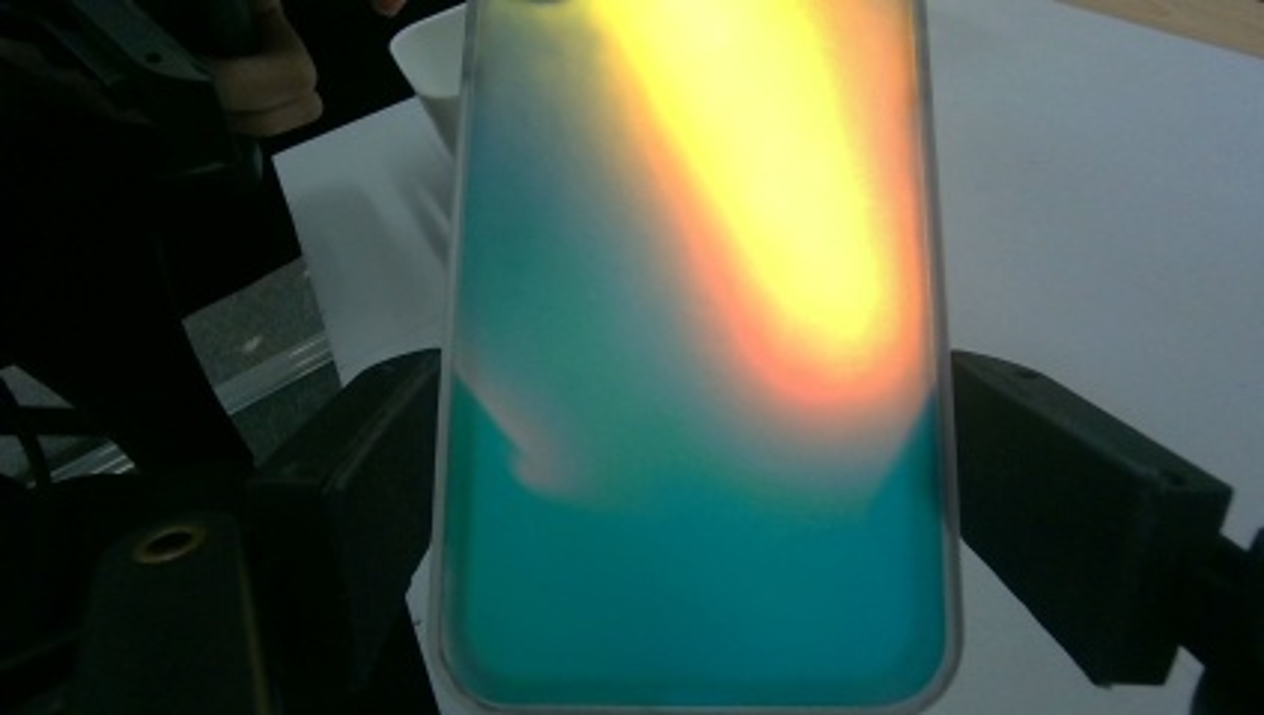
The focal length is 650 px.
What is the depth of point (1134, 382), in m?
0.244
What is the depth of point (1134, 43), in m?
0.381
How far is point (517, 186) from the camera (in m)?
0.085
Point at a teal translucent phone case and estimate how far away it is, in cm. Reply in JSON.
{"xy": [696, 552], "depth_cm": 7.7}
